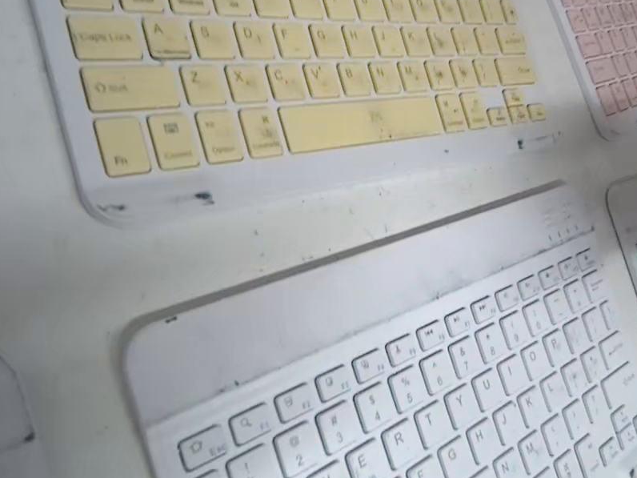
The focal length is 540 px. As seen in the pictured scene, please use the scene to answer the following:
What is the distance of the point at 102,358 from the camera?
0.177m

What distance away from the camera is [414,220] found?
0.798ft

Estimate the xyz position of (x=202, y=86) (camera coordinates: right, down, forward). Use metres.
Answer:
(-0.042, -0.053, 0.213)

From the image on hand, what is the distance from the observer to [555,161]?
0.299 m

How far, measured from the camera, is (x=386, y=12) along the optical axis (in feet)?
0.871

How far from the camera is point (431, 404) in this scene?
0.725 ft

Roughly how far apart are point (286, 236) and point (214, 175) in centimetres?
3.3

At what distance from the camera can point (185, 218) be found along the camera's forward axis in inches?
7.83

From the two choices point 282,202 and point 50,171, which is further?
point 282,202

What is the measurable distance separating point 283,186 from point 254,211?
16mm

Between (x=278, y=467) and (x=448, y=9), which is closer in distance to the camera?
(x=278, y=467)

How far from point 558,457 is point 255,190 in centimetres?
18.4

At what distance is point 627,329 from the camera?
292 millimetres

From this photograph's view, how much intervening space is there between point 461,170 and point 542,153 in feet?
0.219

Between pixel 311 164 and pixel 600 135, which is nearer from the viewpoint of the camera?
pixel 311 164

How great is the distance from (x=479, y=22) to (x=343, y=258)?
16.2 centimetres

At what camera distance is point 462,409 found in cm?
22.8

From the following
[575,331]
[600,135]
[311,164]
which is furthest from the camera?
[600,135]

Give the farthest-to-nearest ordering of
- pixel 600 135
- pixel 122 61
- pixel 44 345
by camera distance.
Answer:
pixel 600 135, pixel 122 61, pixel 44 345

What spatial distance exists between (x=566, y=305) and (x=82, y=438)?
22.7 centimetres

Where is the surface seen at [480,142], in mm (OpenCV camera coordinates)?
(85, -47, 272)

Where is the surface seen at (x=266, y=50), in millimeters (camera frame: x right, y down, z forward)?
(-20, -73, 228)

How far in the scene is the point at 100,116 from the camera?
194mm
